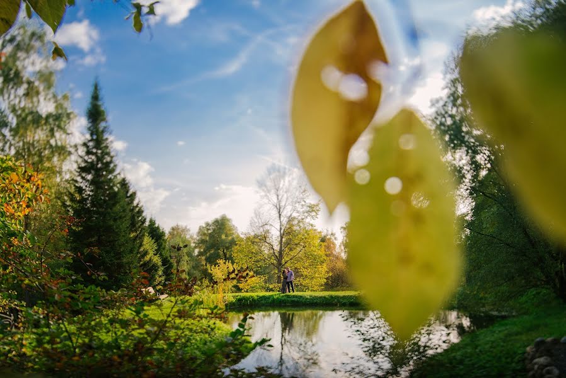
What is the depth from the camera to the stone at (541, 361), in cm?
395.1
